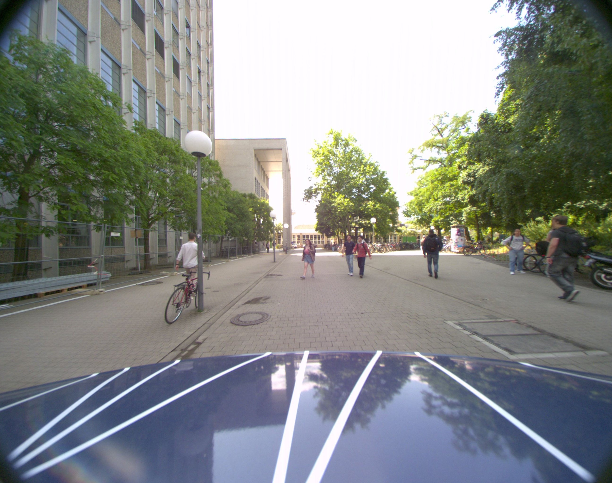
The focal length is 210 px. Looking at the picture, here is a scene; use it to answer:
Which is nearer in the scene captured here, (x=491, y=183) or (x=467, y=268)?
(x=491, y=183)

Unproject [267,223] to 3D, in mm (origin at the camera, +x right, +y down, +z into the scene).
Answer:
(-5065, -2581, 27302)

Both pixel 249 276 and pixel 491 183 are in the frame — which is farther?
pixel 249 276

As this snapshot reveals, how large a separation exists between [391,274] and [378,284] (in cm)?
227

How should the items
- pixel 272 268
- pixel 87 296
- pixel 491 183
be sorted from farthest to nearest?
pixel 272 268, pixel 491 183, pixel 87 296

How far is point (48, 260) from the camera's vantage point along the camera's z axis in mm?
11824

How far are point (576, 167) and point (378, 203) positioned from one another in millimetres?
24458

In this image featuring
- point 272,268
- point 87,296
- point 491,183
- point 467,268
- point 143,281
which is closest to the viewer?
point 87,296

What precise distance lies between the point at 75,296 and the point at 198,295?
4.28 metres

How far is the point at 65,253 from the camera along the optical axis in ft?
42.3

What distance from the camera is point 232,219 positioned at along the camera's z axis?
21623 mm

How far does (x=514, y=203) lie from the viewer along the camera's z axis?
8350 mm

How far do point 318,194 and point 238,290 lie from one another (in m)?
28.3

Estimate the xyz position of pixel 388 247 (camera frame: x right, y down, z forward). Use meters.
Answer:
(9.13, 0.46, 24.02)

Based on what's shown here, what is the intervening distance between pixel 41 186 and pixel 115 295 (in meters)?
3.35

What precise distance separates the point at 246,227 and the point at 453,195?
68.9 ft

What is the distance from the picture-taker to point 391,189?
1907 inches

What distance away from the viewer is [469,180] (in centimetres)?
1703

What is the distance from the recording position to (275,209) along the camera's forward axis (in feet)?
108

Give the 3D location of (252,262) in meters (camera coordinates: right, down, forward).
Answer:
(-4.29, 1.50, 16.94)

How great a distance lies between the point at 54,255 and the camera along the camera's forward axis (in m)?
11.9

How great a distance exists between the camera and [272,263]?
649 inches

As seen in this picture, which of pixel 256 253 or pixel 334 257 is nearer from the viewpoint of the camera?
pixel 334 257
